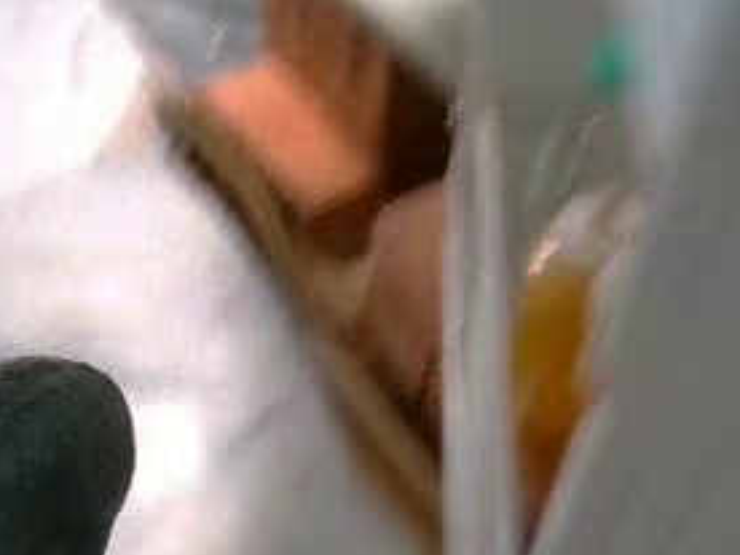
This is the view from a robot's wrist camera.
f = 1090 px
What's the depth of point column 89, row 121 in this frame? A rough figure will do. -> Estimated at 1.10 m.
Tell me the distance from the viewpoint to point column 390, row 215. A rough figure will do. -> Maybe 0.80 m.
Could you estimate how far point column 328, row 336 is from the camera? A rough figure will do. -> Somewhere near 0.88 m.
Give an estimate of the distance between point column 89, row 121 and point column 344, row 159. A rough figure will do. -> About 0.29 m apart.
